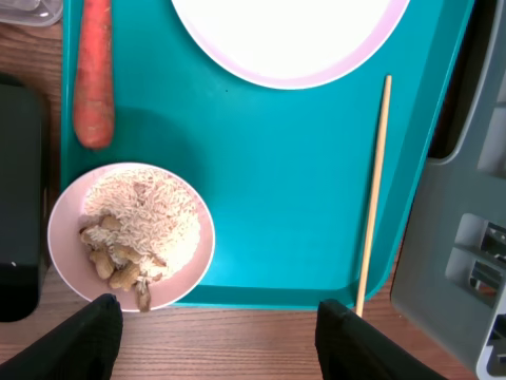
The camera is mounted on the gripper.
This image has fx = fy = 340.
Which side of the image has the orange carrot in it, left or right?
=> left
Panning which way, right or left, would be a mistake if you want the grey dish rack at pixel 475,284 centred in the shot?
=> left
